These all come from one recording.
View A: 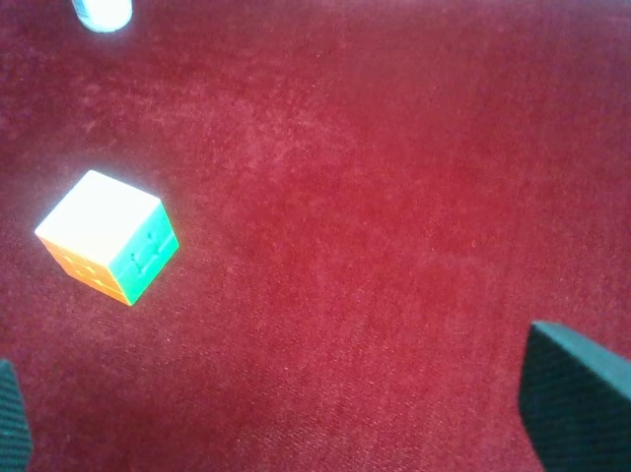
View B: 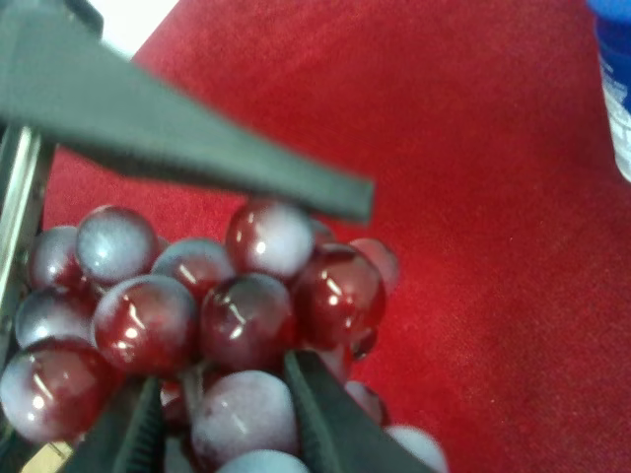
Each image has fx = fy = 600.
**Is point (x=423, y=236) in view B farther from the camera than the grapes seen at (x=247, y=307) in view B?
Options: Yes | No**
Yes

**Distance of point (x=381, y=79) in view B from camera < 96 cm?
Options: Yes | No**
Yes

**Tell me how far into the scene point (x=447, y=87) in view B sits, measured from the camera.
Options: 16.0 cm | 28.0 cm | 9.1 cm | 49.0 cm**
49.0 cm

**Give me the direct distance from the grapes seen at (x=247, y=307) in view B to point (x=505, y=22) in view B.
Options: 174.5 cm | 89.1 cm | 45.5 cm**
45.5 cm

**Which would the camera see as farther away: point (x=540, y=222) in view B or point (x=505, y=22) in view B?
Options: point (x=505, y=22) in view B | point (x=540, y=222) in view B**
point (x=505, y=22) in view B

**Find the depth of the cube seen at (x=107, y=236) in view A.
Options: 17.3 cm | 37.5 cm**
37.5 cm

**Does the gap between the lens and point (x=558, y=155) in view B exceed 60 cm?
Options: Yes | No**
No

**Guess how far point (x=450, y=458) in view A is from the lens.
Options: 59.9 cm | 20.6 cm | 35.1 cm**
35.1 cm

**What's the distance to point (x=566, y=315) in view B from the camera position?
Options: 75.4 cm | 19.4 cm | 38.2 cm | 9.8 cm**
38.2 cm

